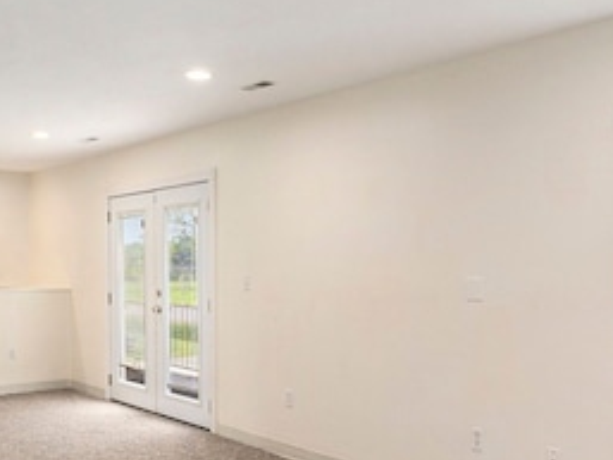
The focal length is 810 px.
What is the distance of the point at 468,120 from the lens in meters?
4.51

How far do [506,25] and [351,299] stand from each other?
2.00m

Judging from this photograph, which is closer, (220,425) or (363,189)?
(363,189)

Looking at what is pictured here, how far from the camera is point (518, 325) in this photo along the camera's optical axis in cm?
417

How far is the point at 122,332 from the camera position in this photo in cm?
783

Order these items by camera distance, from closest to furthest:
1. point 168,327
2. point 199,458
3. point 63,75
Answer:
point 63,75 < point 199,458 < point 168,327

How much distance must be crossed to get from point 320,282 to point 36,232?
5.08 metres

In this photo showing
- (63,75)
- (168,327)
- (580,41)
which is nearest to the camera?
(580,41)

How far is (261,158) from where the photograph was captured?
6.01 m

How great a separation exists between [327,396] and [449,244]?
4.78 feet

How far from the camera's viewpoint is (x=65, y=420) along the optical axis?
6.91 meters

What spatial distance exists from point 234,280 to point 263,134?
1.15 m

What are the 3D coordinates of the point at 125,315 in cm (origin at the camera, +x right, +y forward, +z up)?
(-178, 779, -84)

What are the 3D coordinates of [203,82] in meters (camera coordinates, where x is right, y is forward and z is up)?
(-0.64, 4.99, 0.90)

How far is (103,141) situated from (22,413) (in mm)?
2592

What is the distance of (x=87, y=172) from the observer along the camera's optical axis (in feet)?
27.2

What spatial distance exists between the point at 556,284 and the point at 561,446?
0.78 meters

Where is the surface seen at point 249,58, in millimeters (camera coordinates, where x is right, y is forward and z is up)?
(-321, 4451, 932)

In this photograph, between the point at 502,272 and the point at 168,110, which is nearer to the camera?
the point at 502,272

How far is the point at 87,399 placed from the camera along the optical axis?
8036 mm

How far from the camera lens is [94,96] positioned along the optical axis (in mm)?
5286

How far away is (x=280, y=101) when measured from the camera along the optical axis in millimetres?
5683

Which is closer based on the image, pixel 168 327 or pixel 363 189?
pixel 363 189
